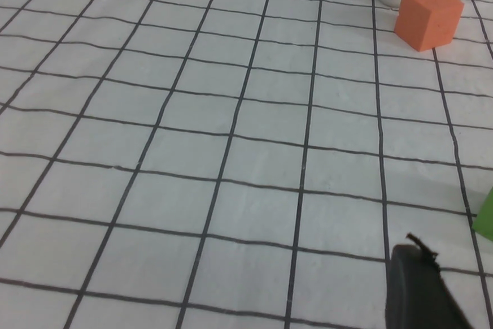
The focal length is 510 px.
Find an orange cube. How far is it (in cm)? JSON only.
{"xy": [429, 13], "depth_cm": 39.1}
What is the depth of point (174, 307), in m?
0.229
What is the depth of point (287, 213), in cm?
27.5
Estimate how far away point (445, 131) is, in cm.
33.9
